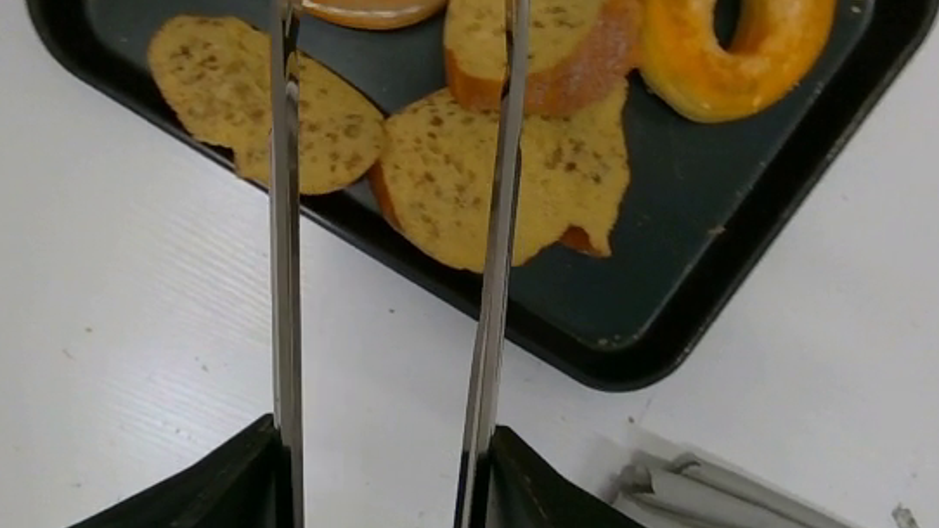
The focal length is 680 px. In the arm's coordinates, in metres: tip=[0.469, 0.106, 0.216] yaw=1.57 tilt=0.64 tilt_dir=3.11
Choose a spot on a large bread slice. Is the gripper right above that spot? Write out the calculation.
Large bread slice: at (208, 63)
Where the gripper would land: (390, 294)
Offset right in the picture ≈ -0.076 m
Offset up in the picture ≈ 0.103 m
Picture right, in the arm's axes = (cos(yaw), sin(yaw)) = (cos(1.57), sin(1.57)) = (0.001, 1.000)
Picture up, in the arm's axes = (-sin(yaw), cos(yaw)) = (-1.000, 0.001)
Move = offset right * picture right + offset up * picture up = -0.076 * (0.001, 1.000) + 0.103 * (-1.000, 0.001) = (-0.103, -0.076) m
New position = tip + move = (0.469, 0.106) + (-0.103, -0.076) = (0.366, 0.030) m
Distance to move = sqrt((-0.103)^2 + (-0.076)^2) = 0.128 m
Lined up (within 0.02 m)? 0.128 >= 0.02, so no
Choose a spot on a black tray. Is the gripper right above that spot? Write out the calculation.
Black tray: at (716, 189)
Where the gripper would land: (390, 294)
Offset right in the picture ≈ 0.157 m
Offset up in the picture ≈ 0.052 m
Picture right, in the arm's axes = (cos(yaw), sin(yaw)) = (cos(1.57), sin(1.57)) = (0.001, 1.000)
Picture up, in the arm's axes = (-sin(yaw), cos(yaw)) = (-1.000, 0.001)
Move = offset right * picture right + offset up * picture up = 0.157 * (0.001, 1.000) + 0.052 * (-1.000, 0.001) = (-0.052, 0.157) m
New position = tip + move = (0.469, 0.106) + (-0.052, 0.157) = (0.417, 0.263) m
Distance to move = sqrt((-0.052)^2 + 0.157^2) = 0.165 m
Lined up (within 0.02 m)? 0.165 >= 0.02, so no
